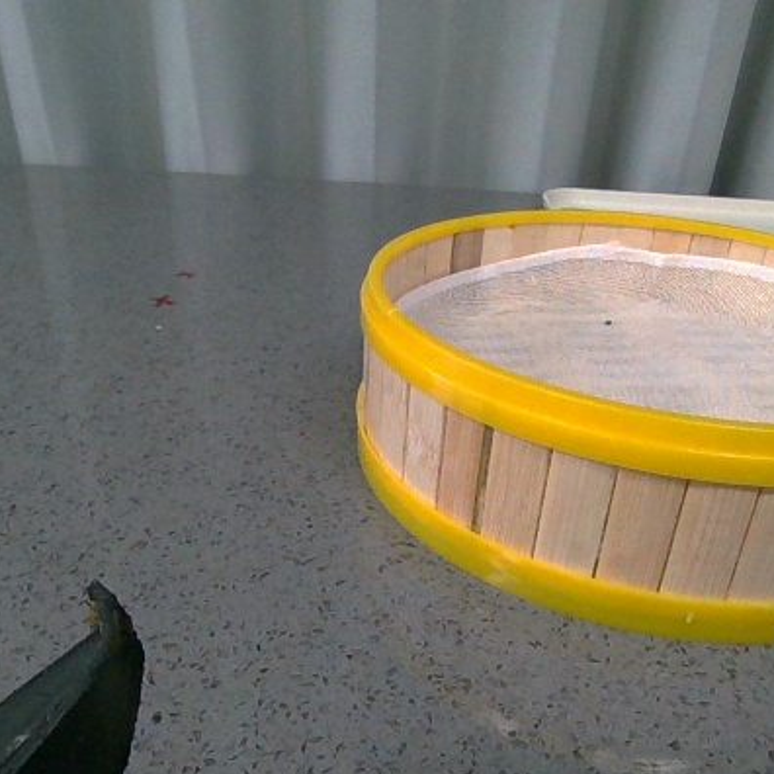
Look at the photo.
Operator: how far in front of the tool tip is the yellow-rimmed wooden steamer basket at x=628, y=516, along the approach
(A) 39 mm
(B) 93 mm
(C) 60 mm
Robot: (B) 93 mm
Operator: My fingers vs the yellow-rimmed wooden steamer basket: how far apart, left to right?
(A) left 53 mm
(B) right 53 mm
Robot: (B) right 53 mm
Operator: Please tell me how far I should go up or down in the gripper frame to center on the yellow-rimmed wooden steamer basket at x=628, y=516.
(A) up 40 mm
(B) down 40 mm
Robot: (B) down 40 mm
